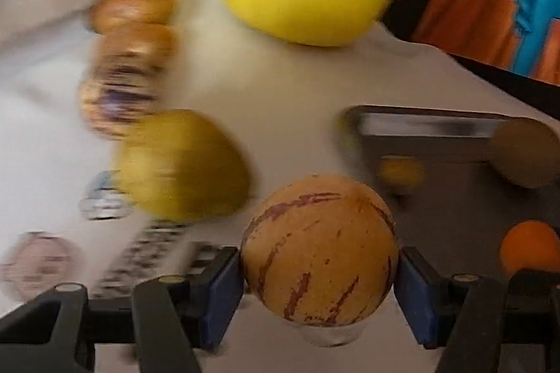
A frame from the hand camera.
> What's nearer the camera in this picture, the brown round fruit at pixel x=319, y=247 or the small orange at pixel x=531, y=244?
The brown round fruit.
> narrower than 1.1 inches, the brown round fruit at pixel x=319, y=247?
Nope.
